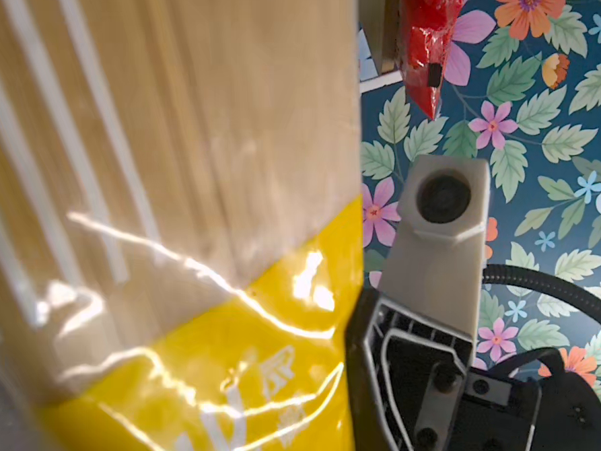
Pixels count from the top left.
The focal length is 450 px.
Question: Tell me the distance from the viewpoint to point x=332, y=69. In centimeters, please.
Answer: Roughly 8.5 cm.

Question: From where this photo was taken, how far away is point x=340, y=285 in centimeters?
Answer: Roughly 10.4 cm.

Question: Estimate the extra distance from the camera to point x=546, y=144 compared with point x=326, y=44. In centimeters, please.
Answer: Roughly 59.1 cm.

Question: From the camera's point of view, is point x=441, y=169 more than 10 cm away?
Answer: Yes.

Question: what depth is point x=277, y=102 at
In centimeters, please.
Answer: Roughly 7.5 cm.

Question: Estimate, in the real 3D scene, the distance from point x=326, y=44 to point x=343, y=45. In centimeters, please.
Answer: Roughly 0.6 cm.

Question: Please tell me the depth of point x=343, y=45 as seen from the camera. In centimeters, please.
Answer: Roughly 8.6 cm.

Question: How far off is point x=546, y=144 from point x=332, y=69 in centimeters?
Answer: Roughly 68.0 cm.

